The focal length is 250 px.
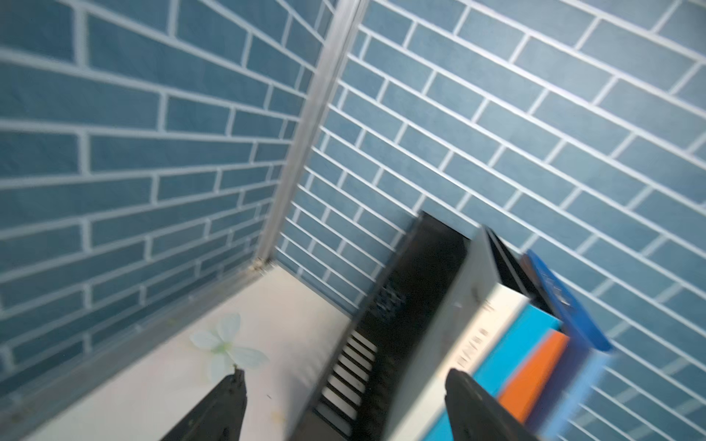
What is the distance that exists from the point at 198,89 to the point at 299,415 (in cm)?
40.6

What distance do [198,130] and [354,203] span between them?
28.9 cm

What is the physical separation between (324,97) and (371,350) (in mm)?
460

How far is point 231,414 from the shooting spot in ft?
0.259

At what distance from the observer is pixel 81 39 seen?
0.575 feet

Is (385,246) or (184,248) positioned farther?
(385,246)

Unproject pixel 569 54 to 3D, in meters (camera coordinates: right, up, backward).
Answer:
(0.303, 0.225, -0.338)

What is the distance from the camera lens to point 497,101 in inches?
14.90

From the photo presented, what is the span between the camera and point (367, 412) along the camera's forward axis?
0.376 metres

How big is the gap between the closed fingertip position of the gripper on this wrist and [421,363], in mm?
228

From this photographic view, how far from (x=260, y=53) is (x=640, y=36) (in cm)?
47.9

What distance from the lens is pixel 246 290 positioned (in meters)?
0.478

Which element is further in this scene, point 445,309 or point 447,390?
point 445,309

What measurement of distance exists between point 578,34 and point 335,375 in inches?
22.91

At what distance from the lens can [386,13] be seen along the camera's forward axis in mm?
398

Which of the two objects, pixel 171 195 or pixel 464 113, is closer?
pixel 171 195

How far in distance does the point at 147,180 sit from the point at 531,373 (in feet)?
1.353

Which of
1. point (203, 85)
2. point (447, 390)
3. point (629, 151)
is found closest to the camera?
point (447, 390)

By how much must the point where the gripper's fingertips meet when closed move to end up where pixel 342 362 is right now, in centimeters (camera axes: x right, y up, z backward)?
(-0.9, -17.0, -34.6)

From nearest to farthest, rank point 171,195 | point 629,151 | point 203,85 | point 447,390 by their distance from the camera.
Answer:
point 447,390 < point 203,85 < point 171,195 < point 629,151

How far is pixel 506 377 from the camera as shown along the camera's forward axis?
0.647ft

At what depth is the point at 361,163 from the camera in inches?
18.70

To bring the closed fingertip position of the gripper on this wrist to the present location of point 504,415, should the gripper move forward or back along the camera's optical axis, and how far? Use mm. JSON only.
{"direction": "back", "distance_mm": 28}

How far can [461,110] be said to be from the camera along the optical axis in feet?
1.304

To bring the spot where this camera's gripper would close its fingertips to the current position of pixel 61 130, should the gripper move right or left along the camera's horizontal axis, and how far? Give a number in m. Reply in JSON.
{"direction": "left", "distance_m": 0.220}

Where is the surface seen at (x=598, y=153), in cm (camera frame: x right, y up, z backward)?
(35.9, 10.4, -35.4)

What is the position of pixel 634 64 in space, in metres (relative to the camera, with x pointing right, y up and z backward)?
(0.371, 0.202, -0.319)
